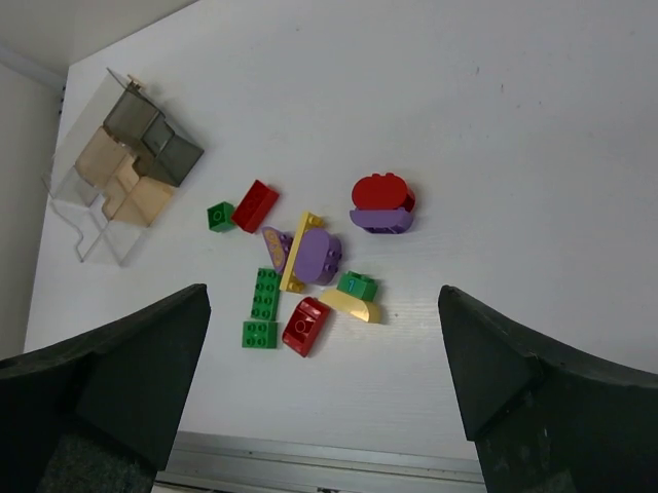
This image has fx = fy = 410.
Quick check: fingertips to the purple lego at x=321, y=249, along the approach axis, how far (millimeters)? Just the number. 204
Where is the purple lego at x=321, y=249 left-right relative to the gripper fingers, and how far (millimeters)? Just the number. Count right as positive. -14
